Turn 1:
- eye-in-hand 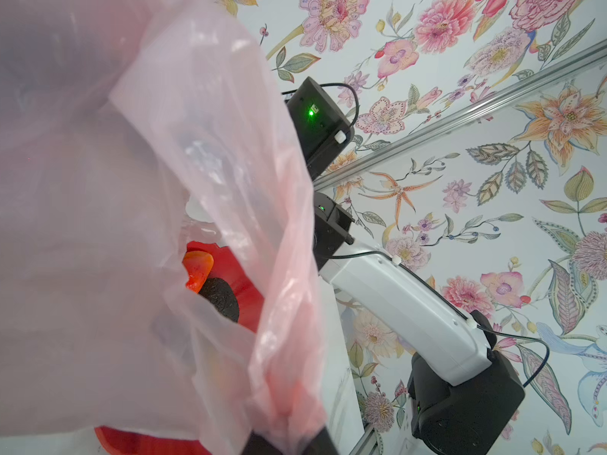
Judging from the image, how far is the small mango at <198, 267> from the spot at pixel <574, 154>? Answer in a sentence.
The spot at pixel <574, 154> lies at a distance from the small mango at <198, 267> of about 36.4 in.
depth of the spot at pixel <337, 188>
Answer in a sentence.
The spot at pixel <337, 188> is at a depth of 39.0 in.
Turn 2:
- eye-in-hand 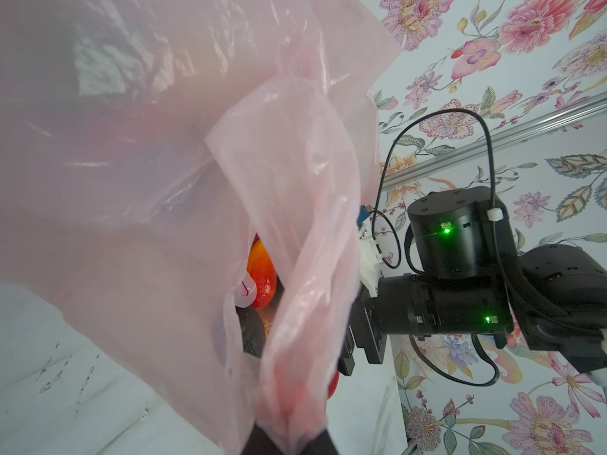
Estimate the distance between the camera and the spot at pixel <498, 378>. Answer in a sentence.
The distance from the camera to the spot at pixel <498, 378> is 26.4 in.
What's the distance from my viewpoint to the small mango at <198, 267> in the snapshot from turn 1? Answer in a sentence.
The small mango at <198, 267> in the snapshot from turn 1 appears at a camera distance of 11.7 in.
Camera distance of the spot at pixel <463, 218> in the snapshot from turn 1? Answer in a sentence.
The camera is separated from the spot at pixel <463, 218> in the snapshot from turn 1 by 30.3 in.
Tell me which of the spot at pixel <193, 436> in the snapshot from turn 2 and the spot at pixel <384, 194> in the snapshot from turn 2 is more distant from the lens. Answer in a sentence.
From the camera's viewpoint, the farther of the spot at pixel <193, 436> in the snapshot from turn 2 and the spot at pixel <384, 194> in the snapshot from turn 2 is the spot at pixel <384, 194> in the snapshot from turn 2.
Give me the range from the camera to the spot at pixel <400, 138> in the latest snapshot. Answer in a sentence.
Measured from the camera, the spot at pixel <400, 138> in the latest snapshot is 31.9 in away.
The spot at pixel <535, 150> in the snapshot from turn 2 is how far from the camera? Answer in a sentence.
The distance from the camera to the spot at pixel <535, 150> in the snapshot from turn 2 is 30.1 in.
